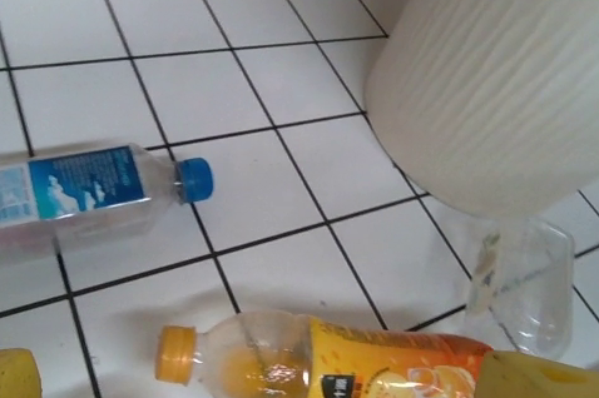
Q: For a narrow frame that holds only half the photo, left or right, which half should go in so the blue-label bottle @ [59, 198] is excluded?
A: right
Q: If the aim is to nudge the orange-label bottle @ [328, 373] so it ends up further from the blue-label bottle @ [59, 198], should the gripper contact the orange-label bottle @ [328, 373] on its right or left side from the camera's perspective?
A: left
